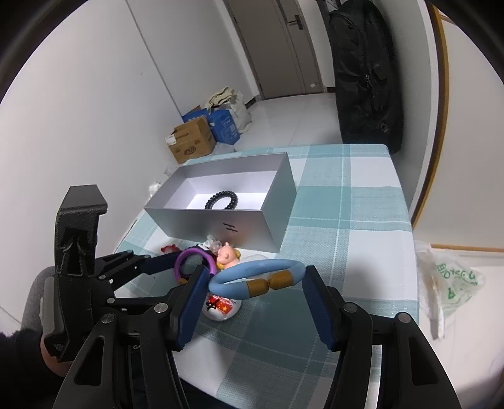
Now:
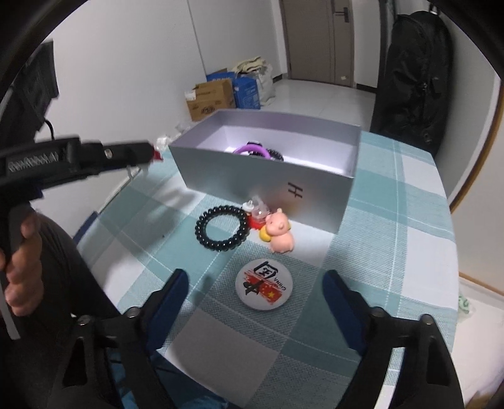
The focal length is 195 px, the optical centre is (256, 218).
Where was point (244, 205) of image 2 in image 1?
[204, 244]
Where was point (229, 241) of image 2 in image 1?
[196, 273]
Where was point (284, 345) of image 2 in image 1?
[238, 346]
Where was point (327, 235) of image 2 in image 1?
[270, 255]
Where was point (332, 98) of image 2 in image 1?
[306, 109]
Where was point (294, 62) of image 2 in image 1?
[263, 82]
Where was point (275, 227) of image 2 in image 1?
[222, 257]
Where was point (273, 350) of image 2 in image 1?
[232, 350]
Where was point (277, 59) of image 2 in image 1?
[247, 83]
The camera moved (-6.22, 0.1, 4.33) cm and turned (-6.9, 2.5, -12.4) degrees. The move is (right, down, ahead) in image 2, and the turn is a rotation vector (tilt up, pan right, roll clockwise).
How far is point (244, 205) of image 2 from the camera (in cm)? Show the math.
Match in image 1: (204, 244)
Lens distortion: small
With the camera's turn undone = (204, 244) rotated by (6.9, -2.5, 12.4) degrees = (193, 208)
Parallax in x = 193 - 244 = -51 px
Pixels from centre = 193 - 256 = -63 px
Depth = (focal length * move right - pixels from centre * move ahead) / parallax = (195 * (-6.22) - (-63) * 4.33) / (-51) = (-1212.9 - (-272.79)) / (-51) = -940.11 / (-51) = 18.4 cm
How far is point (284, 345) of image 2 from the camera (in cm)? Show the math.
Match in image 1: (238, 346)
Lens distortion: too large to triangulate
Depth ≈ 11.0 cm
